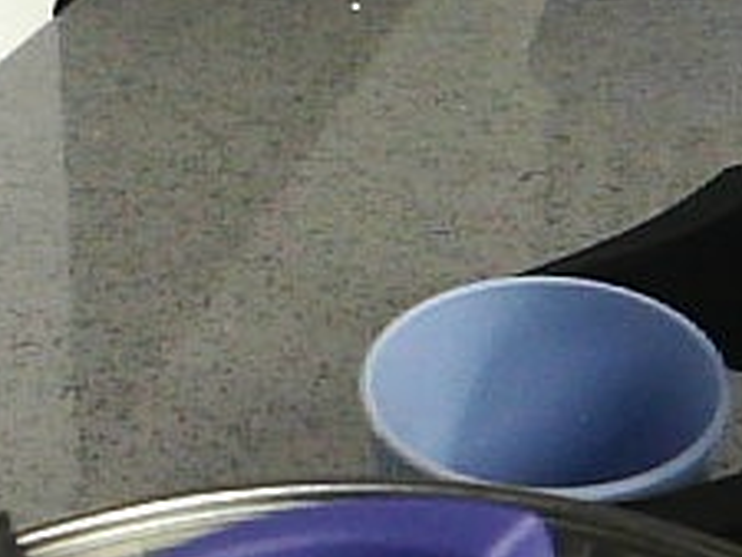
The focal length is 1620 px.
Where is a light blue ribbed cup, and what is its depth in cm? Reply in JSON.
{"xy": [529, 380], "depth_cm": 41.1}
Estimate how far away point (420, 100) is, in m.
0.745
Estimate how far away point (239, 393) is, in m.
0.548
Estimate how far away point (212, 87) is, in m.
0.739
